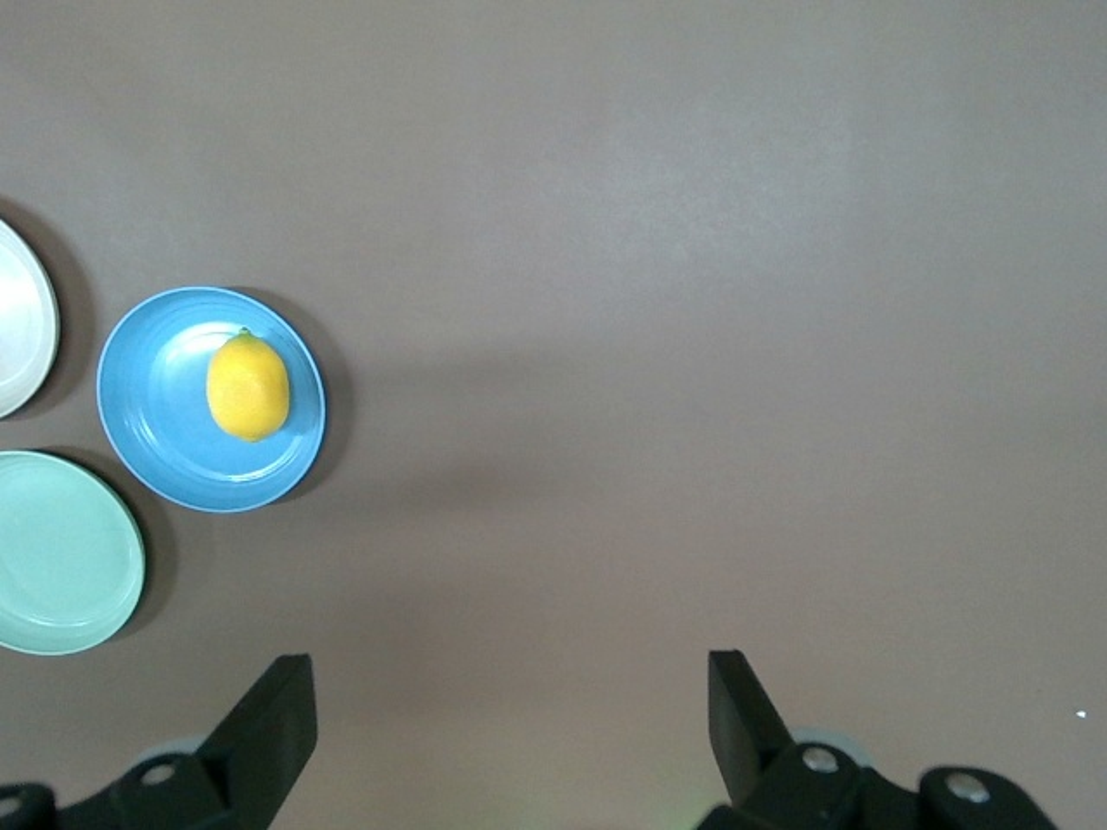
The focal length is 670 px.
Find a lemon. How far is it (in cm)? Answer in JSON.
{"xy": [248, 384], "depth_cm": 52.4}
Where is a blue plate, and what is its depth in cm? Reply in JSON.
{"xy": [165, 441], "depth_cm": 59.6}
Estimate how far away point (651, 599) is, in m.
0.626
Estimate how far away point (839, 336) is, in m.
0.571
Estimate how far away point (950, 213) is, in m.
0.547
